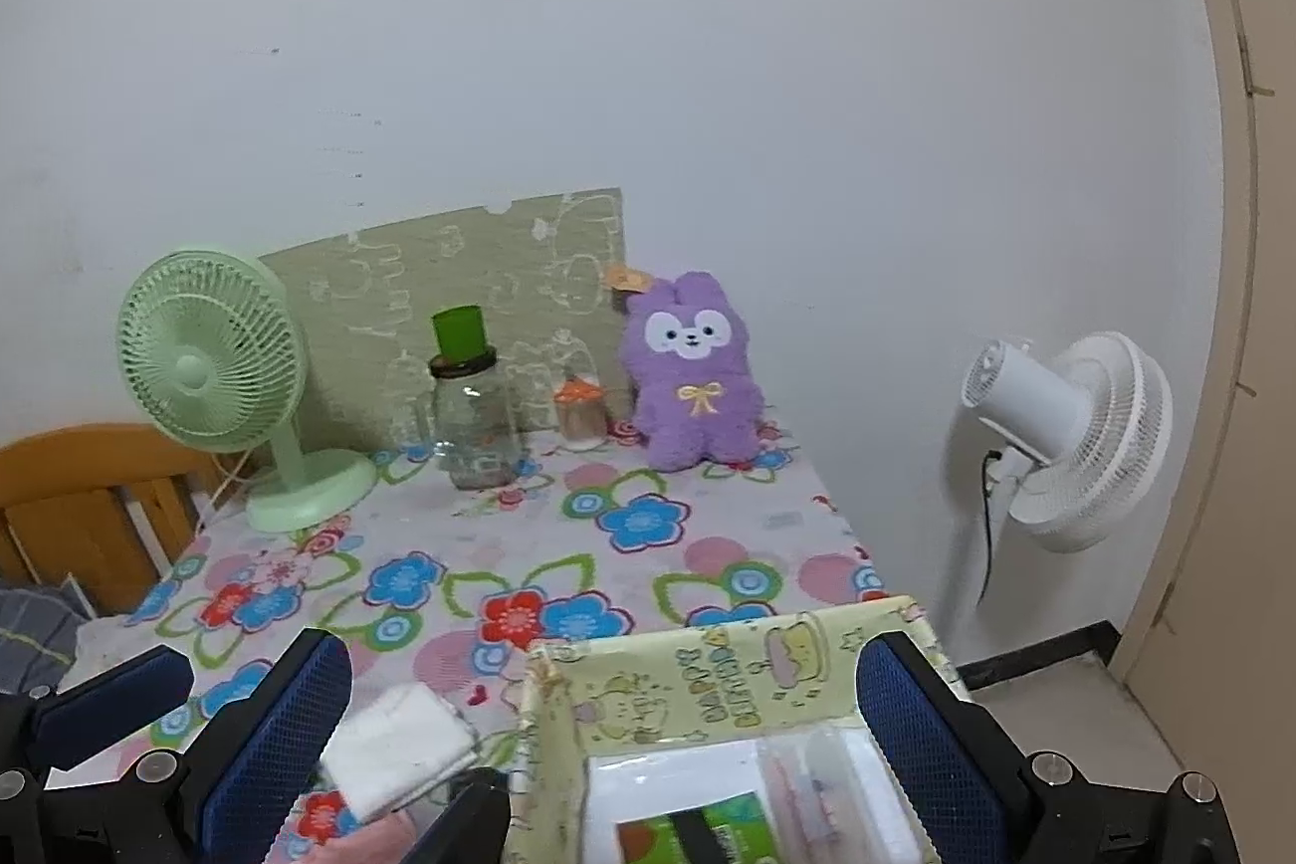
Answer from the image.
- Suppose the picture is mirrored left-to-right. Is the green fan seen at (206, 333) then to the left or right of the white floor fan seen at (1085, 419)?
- Right
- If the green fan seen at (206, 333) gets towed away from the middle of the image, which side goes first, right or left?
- Left
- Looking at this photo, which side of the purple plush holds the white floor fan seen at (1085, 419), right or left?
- Right
